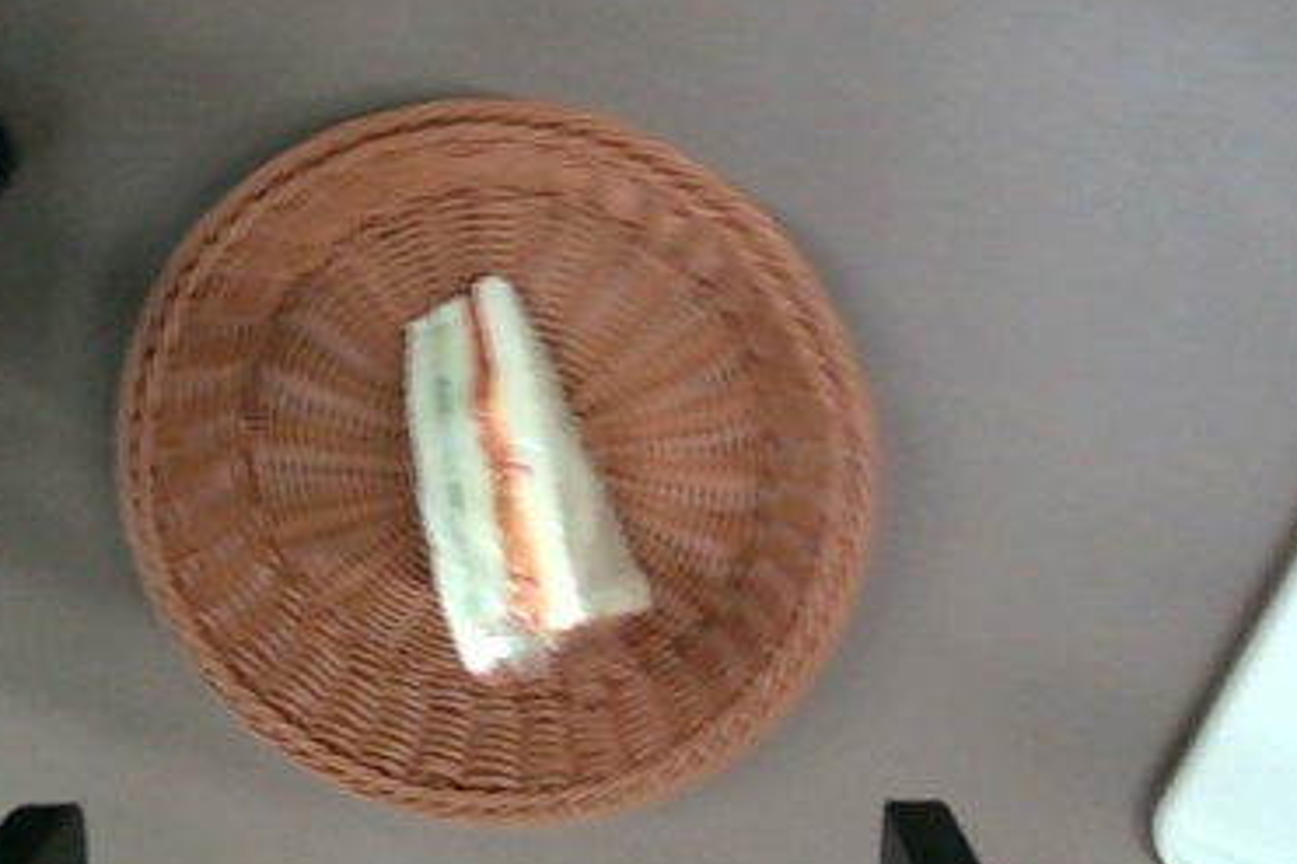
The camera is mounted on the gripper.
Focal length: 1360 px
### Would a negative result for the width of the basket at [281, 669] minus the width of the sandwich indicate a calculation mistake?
yes

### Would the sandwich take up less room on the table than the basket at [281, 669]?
yes

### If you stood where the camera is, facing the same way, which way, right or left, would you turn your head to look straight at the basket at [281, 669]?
left

